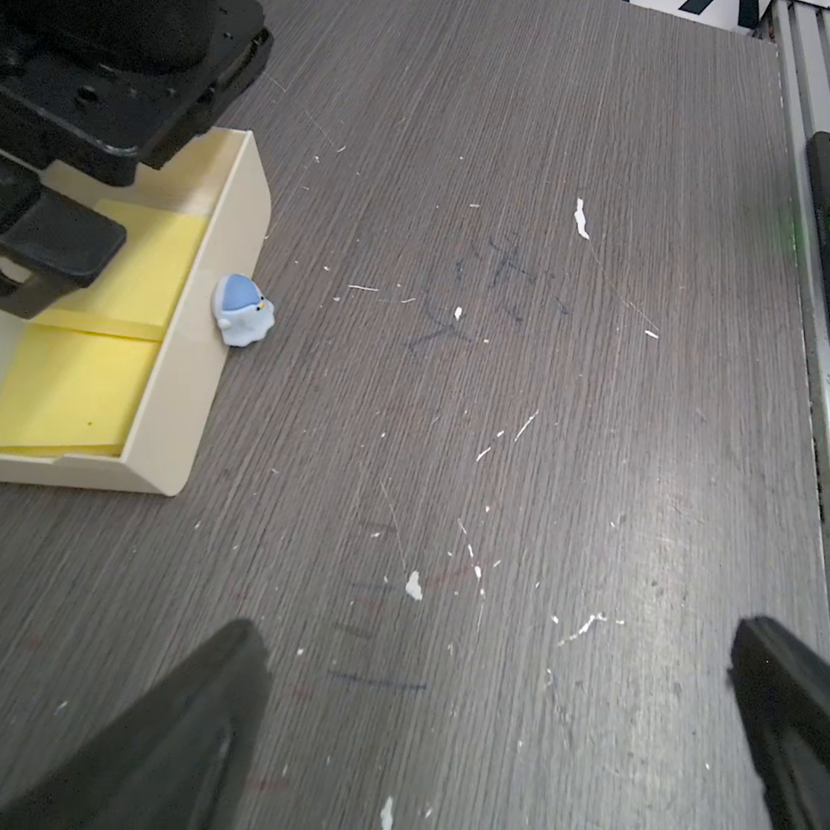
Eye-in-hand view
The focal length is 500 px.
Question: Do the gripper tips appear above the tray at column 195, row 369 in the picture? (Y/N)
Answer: N

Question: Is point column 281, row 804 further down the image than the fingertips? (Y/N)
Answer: Y

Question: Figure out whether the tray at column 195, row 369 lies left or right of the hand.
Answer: Left

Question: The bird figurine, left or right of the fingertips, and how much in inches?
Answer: Left 4.5 inches

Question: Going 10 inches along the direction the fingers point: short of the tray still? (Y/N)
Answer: N

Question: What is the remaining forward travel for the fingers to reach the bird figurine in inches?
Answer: Roughly 6.3 inches

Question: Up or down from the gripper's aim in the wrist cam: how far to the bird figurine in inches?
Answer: Up 0.1 inches

